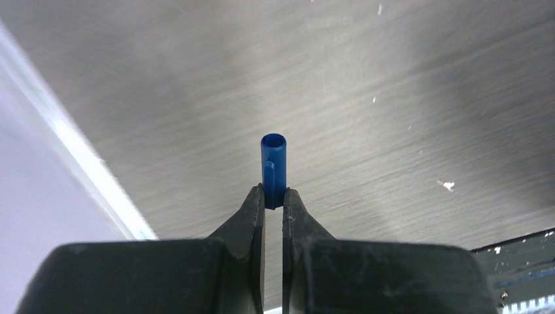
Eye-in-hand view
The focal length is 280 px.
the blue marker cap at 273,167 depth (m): 0.123
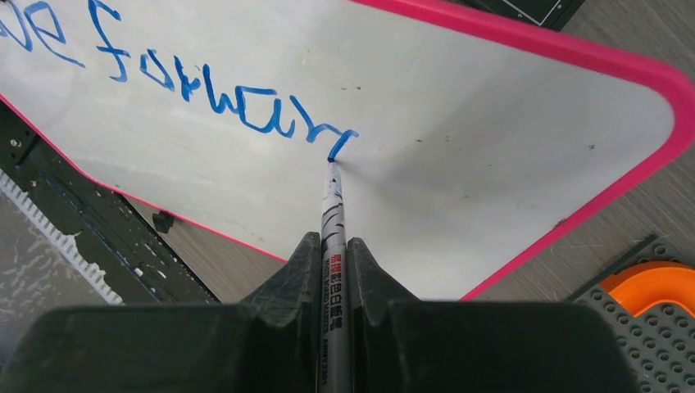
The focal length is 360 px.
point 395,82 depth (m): 0.143
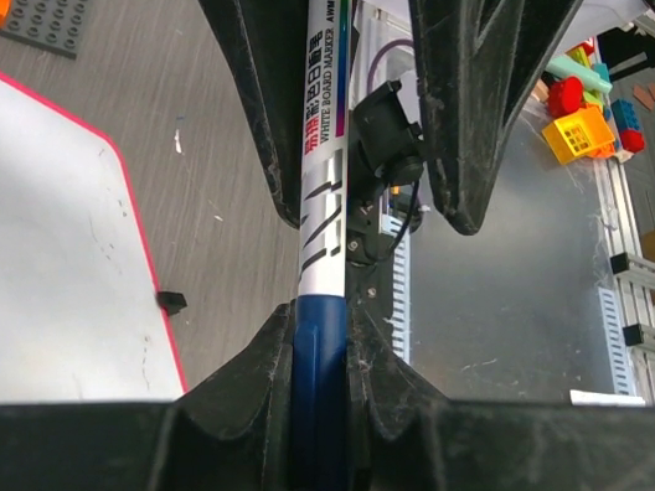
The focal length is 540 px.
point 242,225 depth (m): 0.544
